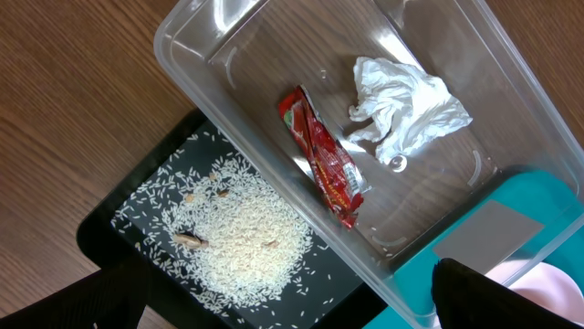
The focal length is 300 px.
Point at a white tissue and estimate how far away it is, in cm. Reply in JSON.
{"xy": [406, 100], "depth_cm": 24.5}
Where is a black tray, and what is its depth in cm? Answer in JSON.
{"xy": [110, 238], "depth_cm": 30.5}
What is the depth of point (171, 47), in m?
0.194
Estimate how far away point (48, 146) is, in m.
0.292
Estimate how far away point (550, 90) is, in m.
0.315
